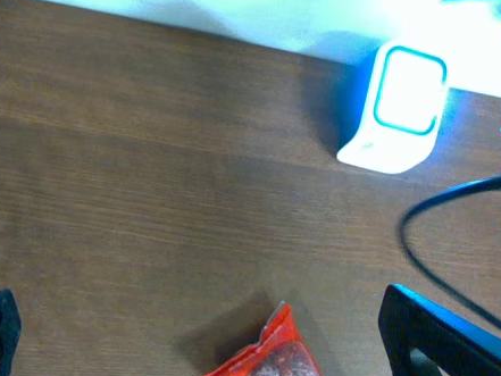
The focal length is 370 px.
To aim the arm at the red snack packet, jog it 0.06 meters to the right and 0.22 meters down.
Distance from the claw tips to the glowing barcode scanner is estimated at 0.39 meters.
